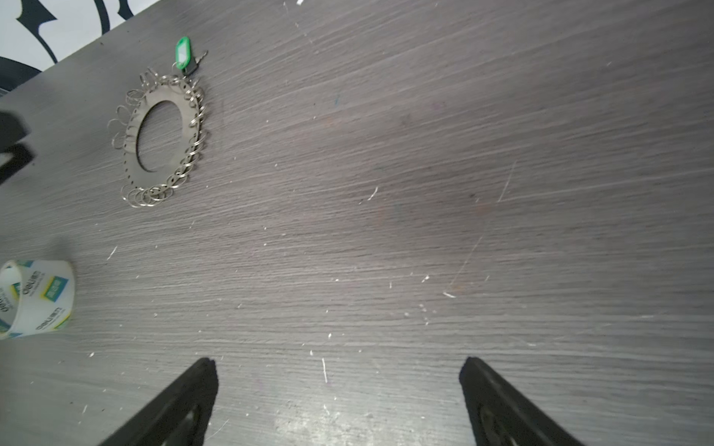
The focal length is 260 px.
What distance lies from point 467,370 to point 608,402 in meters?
0.122

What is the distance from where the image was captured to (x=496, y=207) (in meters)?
0.180

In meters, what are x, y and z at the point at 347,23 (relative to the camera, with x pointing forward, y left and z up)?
(0.239, 0.010, 0.174)

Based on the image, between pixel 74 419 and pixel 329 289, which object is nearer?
pixel 329 289

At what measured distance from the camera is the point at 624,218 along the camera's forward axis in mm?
159

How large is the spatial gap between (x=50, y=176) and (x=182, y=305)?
1.212 ft

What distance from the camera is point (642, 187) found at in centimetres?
15.8

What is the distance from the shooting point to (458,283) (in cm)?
18.0

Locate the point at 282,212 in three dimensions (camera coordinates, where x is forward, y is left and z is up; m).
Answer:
(0.233, 0.070, 0.009)

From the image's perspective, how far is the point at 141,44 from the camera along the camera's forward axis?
0.347 metres

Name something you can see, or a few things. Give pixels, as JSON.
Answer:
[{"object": "tape roll", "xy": [31, 298]}]

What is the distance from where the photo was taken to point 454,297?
0.179 meters

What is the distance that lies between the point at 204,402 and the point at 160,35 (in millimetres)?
453

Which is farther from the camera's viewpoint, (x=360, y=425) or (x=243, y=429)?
(x=243, y=429)

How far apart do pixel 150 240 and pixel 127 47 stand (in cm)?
29.1

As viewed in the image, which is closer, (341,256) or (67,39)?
(341,256)

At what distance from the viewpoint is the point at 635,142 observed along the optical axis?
0.162 metres

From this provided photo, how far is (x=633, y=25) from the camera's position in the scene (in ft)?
0.562
